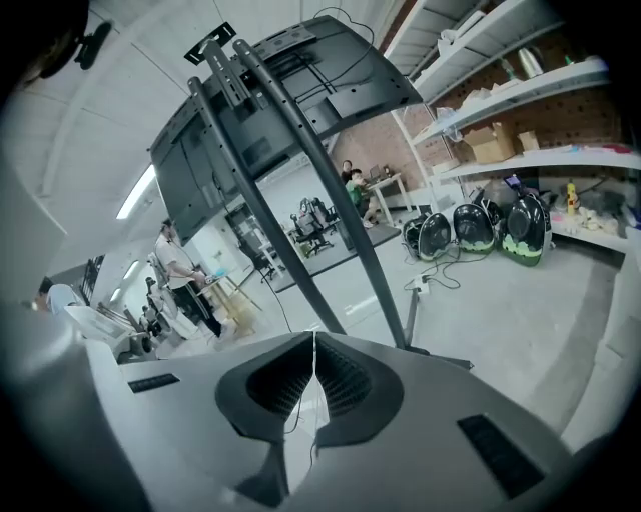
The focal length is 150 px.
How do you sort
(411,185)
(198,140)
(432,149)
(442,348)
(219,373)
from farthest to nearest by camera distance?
(411,185)
(432,149)
(442,348)
(198,140)
(219,373)

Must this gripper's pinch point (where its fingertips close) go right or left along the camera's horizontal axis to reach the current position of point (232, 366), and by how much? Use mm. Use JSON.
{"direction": "left", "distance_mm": 31}

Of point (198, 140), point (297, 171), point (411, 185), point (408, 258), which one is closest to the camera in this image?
point (198, 140)

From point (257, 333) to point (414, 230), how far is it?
6.151ft

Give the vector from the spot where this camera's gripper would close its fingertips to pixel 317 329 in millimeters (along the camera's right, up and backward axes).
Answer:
(13, -515, -1047)

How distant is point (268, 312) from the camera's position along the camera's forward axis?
187.4cm

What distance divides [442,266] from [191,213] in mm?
1597

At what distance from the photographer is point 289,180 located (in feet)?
14.14

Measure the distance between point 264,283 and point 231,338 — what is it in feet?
5.36

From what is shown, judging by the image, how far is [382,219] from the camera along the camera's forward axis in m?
2.93

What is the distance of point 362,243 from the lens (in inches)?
15.87

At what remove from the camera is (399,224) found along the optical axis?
2279mm

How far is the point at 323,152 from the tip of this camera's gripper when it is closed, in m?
0.39

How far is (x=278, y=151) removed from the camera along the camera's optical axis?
395mm

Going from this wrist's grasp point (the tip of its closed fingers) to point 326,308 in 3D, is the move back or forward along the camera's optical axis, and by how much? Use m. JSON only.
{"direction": "forward", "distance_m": 0.374}

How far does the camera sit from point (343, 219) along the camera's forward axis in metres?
0.39

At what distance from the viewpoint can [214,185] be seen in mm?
466

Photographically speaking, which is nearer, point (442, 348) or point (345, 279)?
point (442, 348)

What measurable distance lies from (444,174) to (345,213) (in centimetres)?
153.2

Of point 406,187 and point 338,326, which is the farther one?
point 406,187

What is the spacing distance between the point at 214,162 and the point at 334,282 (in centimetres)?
158.5

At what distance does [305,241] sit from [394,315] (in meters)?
2.94

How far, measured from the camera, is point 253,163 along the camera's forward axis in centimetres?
41.3

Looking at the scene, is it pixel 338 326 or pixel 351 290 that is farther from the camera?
pixel 351 290

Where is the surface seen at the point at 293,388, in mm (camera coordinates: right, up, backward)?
(-14, -79, -75)

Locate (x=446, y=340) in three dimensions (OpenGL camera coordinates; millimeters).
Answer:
(633, -403, -561)

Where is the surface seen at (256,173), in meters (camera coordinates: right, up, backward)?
(-0.195, 0.276, -0.438)
